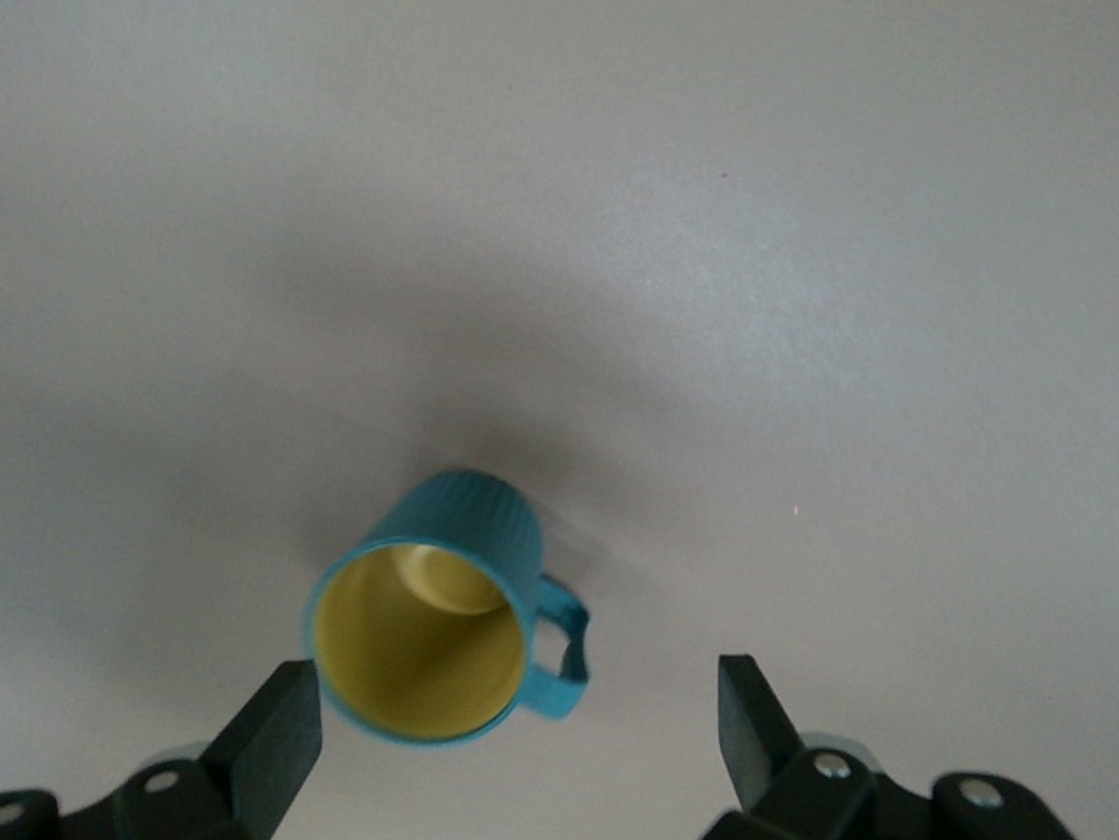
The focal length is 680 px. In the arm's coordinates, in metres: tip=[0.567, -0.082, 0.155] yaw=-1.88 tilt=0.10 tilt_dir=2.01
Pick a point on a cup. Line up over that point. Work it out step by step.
Cup: at (439, 613)
Spot straight below the gripper: (560, 492)
Gap right in the image ≈ -0.059 m
Gap up in the image ≈ -0.060 m
Image right, in the arm's axes = (cos(yaw), sin(yaw)) = (cos(-1.88), sin(-1.88)) = (-0.304, -0.953)
Image up, in the arm's axes = (-sin(yaw), cos(yaw)) = (0.953, -0.304)
Move = gap right × image right + gap up × image up = -0.059 × (-0.304, -0.953) + (-0.060) × (0.953, -0.304) = (-0.039, 0.074) m
New position = tip + move = (0.567, -0.082) + (-0.039, 0.074) = (0.528, -0.008) m
Distance to move = √((-0.039)² + 0.074²) = 0.084 m
Lined up already (within 0.02 m)? 0.084 ≥ 0.02, so no
